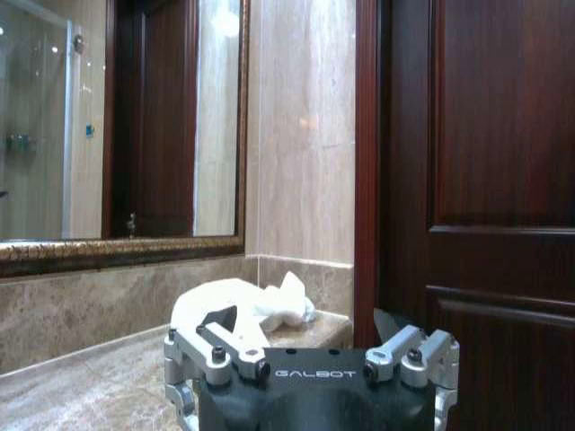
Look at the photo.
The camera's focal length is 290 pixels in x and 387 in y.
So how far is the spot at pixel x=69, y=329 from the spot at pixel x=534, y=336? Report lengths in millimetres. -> 1079 mm
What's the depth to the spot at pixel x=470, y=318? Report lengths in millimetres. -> 818 mm
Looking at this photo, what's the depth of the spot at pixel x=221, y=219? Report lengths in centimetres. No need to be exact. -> 120 cm
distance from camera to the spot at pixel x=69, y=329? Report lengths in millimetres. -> 586 mm
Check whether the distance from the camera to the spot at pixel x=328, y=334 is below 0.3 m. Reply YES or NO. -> NO
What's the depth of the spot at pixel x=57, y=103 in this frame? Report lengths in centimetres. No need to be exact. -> 193 cm
